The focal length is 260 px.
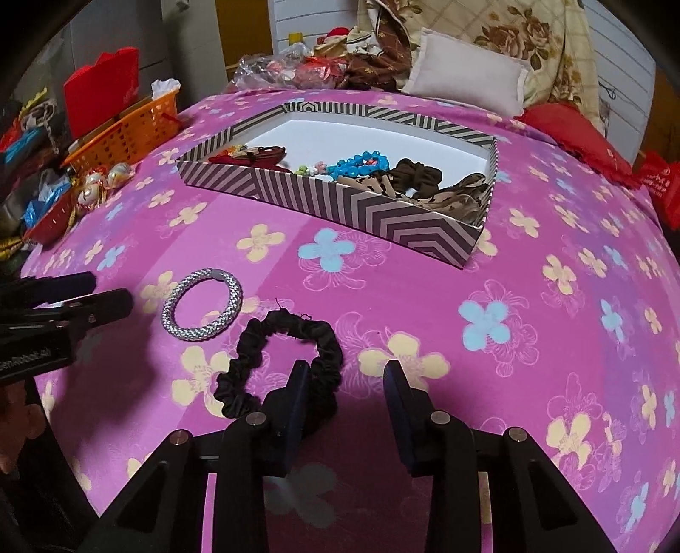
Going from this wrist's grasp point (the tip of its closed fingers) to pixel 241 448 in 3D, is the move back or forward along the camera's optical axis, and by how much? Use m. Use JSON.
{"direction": "back", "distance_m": 0.069}

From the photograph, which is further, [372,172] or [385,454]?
[372,172]

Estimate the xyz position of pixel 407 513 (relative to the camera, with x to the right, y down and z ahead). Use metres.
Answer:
(0.030, 0.096, 0.088)

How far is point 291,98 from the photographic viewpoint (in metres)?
0.510

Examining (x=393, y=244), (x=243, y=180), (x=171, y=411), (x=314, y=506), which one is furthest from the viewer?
(x=243, y=180)

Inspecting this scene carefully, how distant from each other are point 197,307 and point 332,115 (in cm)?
34.7

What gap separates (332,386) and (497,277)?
135 millimetres

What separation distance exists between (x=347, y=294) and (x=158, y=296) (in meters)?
0.144

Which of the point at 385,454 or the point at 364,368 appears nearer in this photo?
the point at 385,454

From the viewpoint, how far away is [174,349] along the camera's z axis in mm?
141

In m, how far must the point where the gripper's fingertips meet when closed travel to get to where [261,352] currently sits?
0.047

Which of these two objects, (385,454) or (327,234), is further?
(327,234)

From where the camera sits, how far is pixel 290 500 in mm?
94

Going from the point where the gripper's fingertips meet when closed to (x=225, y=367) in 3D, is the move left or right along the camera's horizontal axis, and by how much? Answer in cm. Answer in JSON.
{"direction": "left", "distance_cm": 6.6}

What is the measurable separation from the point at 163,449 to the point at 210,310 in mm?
113

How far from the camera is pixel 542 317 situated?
14.2 centimetres

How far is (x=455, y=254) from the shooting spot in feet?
0.521

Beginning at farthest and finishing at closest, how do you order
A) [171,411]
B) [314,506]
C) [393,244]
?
[393,244], [171,411], [314,506]

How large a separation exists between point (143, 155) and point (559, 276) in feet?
2.455

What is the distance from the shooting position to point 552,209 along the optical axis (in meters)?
0.218

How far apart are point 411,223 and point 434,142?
224mm

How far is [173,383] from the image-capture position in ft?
0.418

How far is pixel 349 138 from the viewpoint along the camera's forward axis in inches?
11.66

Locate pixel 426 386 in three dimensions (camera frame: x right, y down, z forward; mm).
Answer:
(43, 43, 124)

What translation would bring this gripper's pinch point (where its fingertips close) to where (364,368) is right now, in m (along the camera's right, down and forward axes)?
(0.010, -0.002, 0.003)

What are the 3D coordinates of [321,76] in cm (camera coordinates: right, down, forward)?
(-7.1, -75.8, 63.7)

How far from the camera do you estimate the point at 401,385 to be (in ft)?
0.303
